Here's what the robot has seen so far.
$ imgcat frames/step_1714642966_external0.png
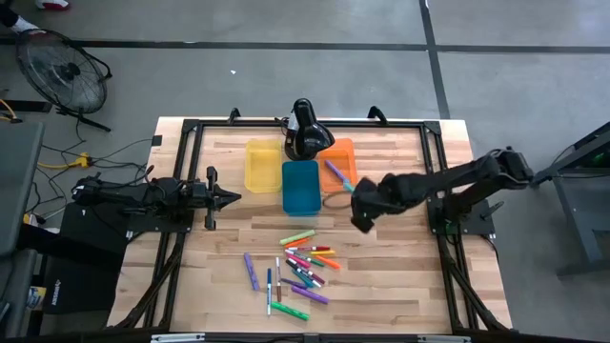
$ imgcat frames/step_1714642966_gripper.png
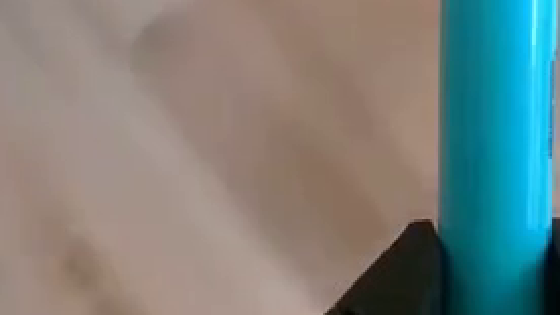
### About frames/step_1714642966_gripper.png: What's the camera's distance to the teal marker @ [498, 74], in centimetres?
8.5

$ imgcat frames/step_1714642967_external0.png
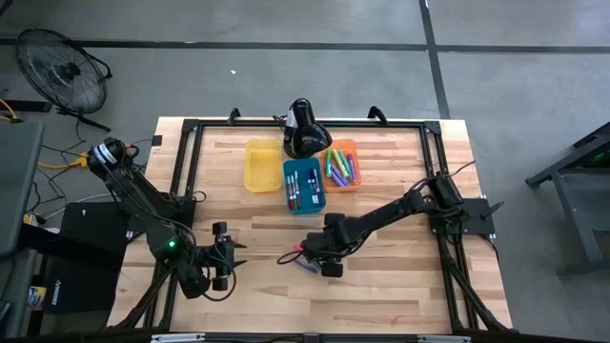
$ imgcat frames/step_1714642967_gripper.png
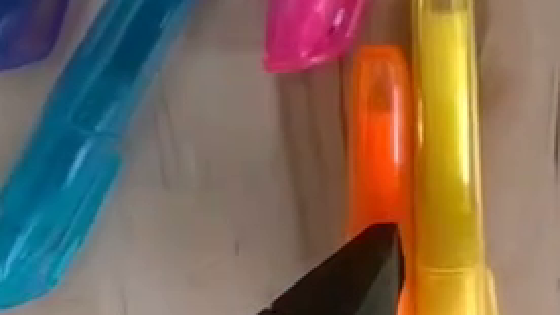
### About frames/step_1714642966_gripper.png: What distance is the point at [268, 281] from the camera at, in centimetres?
22.7

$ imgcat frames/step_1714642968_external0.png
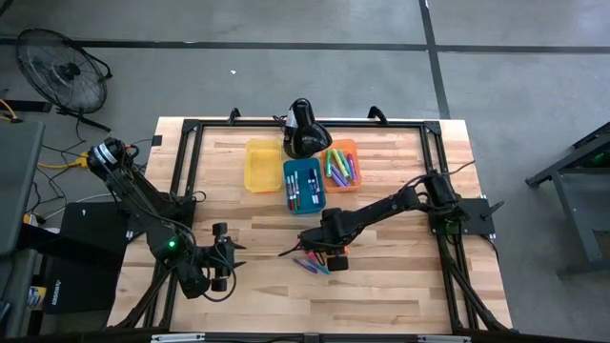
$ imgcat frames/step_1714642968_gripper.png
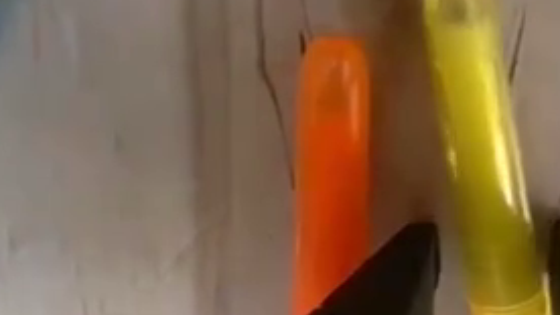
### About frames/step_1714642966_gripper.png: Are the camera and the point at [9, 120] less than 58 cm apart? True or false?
true

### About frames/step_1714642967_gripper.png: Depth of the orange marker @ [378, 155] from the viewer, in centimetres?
10.7

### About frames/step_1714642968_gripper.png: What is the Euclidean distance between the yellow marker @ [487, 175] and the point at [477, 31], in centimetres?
1.9

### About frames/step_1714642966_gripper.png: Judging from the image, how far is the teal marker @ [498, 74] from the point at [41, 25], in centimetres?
18.0

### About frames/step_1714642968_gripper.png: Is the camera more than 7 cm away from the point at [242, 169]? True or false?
true

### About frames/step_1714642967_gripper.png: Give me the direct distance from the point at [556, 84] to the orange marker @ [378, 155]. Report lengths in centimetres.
3.5

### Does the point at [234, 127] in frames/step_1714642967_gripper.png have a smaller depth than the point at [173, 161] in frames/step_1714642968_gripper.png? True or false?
false

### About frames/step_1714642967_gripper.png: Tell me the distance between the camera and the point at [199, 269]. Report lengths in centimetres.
12.7

